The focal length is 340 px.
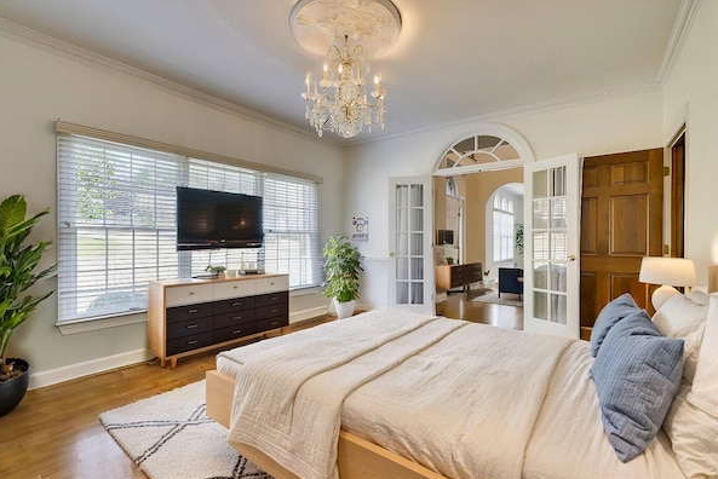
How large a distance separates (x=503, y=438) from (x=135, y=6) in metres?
3.32

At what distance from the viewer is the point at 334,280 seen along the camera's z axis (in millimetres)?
5062

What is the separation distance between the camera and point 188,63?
10.4 ft

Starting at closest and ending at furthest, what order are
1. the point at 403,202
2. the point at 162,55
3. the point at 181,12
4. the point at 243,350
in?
the point at 243,350, the point at 181,12, the point at 162,55, the point at 403,202

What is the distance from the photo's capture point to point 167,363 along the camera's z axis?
3370 mm

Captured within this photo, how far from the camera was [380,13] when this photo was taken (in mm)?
2367

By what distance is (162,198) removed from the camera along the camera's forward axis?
141 inches

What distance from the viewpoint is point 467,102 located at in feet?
13.3

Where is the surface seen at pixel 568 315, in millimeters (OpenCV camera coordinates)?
(2311, 839, 3715)

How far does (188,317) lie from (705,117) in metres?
4.32

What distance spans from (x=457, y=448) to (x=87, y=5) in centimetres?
347

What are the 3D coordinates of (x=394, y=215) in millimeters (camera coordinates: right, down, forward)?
(523, -343, 5046)

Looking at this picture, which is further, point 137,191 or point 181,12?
point 137,191

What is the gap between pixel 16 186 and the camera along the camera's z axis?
108 inches

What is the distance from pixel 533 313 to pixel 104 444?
4.18m

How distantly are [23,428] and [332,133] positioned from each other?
4554 millimetres

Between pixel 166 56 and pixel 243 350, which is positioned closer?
pixel 243 350

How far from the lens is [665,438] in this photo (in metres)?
1.05

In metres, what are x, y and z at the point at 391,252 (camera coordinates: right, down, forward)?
(0.49, 0.20, 5.05)

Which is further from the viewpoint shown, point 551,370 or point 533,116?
point 533,116

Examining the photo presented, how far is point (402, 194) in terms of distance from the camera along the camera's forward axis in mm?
5068

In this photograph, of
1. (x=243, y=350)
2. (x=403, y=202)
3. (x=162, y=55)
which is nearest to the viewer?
(x=243, y=350)

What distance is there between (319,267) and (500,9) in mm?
4016
